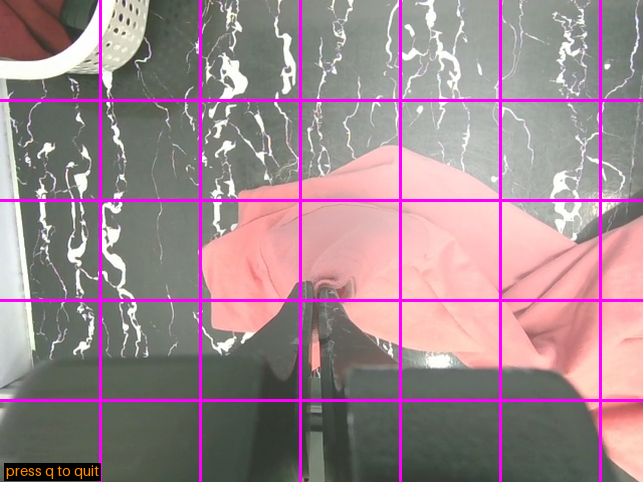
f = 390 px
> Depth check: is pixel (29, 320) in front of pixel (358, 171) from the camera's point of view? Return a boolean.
False
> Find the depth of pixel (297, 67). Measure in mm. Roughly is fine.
354 mm.
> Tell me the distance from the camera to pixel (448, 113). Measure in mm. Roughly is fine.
344 mm.
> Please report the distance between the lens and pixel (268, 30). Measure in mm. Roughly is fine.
352 mm.
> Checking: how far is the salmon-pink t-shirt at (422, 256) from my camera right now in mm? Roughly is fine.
313 mm.
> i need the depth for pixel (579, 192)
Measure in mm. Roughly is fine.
339 mm.
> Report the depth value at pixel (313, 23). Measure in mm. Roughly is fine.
347 mm.
